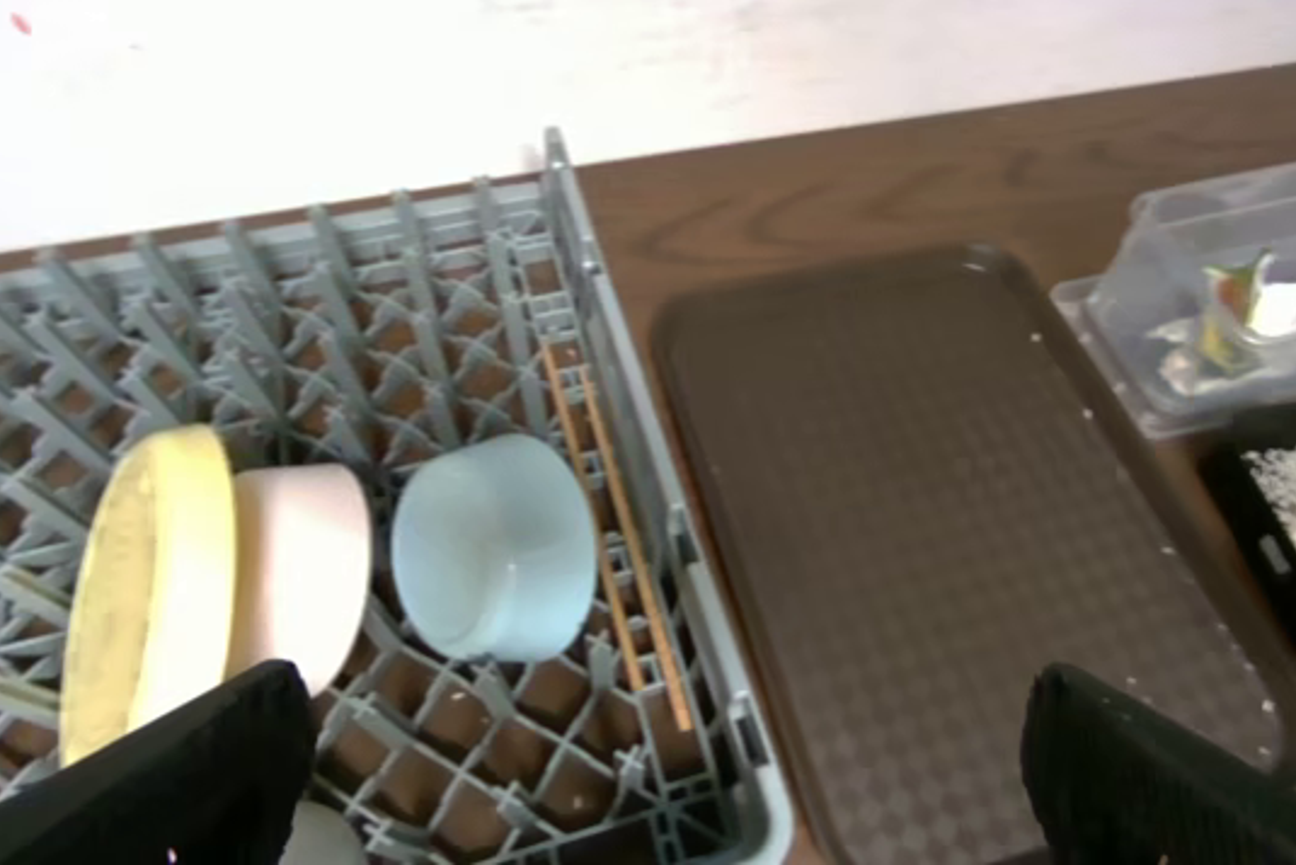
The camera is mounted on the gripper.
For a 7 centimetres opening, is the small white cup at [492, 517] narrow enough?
No
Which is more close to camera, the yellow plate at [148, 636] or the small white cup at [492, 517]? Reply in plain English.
Between the yellow plate at [148, 636] and the small white cup at [492, 517], the one that comes first in depth is the yellow plate.
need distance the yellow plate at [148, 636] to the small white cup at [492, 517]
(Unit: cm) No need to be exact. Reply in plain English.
The segment joining the yellow plate at [148, 636] and the small white cup at [492, 517] has a length of 14 centimetres.
